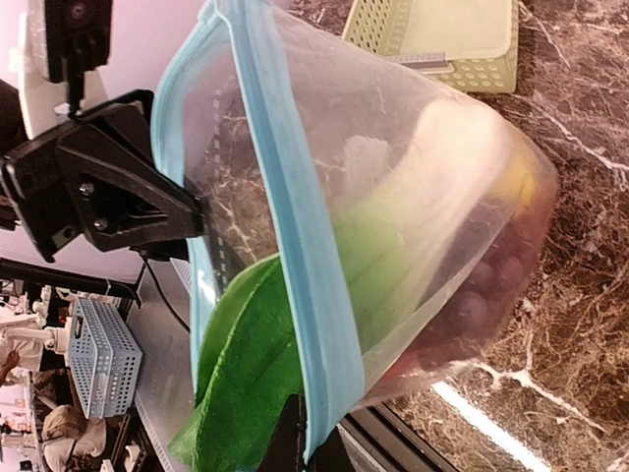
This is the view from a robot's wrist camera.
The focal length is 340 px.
How far back from the lens is the spot at pixel (99, 29)? Roughly is fine.

110 millimetres

How far back from the lens is the spot at pixel (492, 338)? Roughly is fine.

271 millimetres

How far back from the lens is the spot at pixel (486, 92)? Roughly is fine.

320 millimetres

